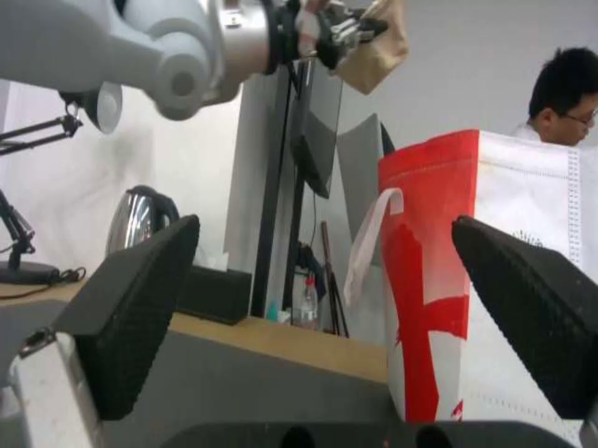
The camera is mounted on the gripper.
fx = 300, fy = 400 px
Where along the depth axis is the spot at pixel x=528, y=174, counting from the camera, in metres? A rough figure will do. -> 0.30
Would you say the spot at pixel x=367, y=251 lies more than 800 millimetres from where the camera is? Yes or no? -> no
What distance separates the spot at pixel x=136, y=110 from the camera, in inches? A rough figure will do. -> 39
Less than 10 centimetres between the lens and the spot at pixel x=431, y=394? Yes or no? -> no
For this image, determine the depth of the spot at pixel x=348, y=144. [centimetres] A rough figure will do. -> 190
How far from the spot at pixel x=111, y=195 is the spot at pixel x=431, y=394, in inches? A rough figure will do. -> 41
